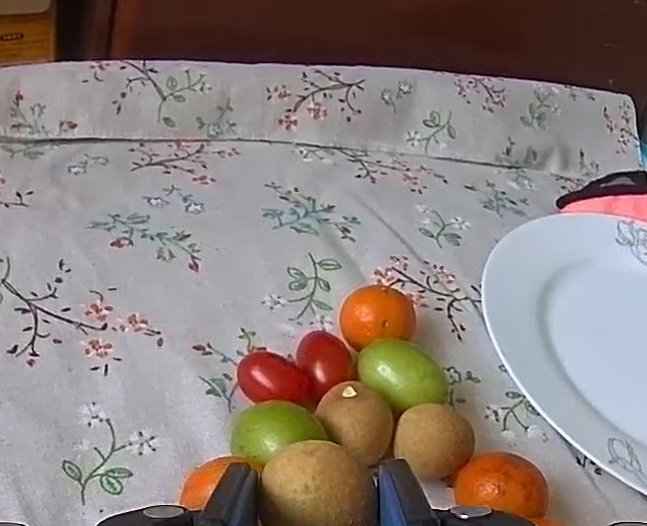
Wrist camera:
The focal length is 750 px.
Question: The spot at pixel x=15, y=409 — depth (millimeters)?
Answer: 240

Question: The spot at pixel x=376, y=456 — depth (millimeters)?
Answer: 246

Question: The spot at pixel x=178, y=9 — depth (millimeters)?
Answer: 422

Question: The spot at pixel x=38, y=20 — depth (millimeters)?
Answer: 528

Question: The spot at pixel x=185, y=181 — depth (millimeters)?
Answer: 378

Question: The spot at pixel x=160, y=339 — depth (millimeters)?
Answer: 283

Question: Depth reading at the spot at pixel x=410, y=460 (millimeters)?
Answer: 244

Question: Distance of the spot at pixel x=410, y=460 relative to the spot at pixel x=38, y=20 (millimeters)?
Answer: 455

